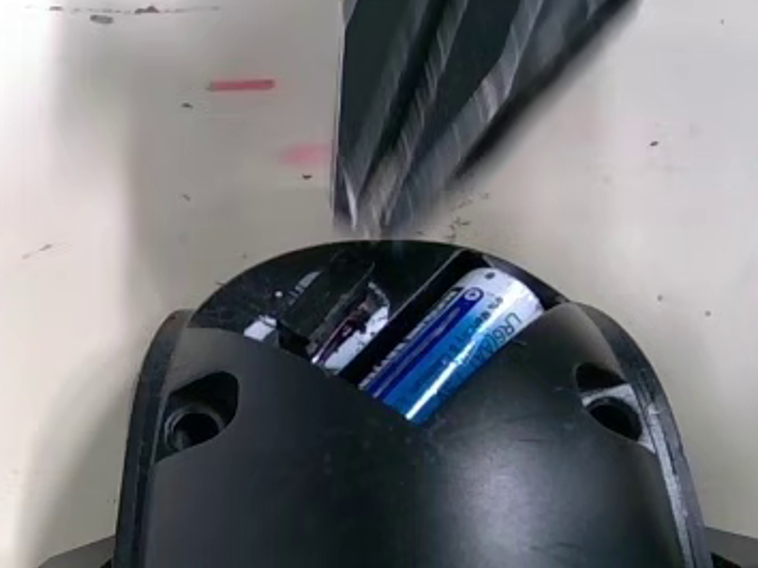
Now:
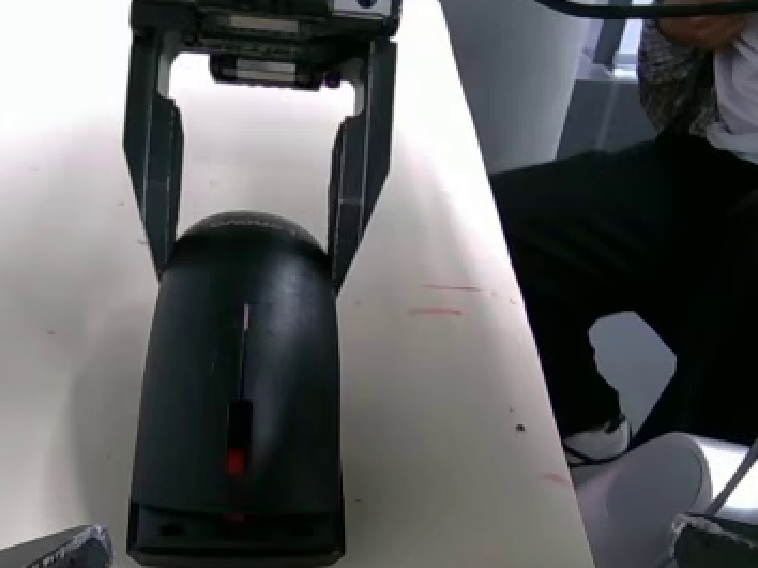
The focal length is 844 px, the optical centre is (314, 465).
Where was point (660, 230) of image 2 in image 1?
out of view
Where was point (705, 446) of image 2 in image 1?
out of view
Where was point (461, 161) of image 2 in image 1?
out of view
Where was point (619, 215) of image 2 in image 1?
out of view
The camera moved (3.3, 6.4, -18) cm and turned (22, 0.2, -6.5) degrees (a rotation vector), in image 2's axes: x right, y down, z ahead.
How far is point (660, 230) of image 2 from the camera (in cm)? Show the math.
Match in image 1: out of view, so can't triangulate
Depth ≈ 96.7 cm
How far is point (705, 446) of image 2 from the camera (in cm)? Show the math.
Match in image 1: out of view, so can't triangulate
Depth ≈ 47.0 cm
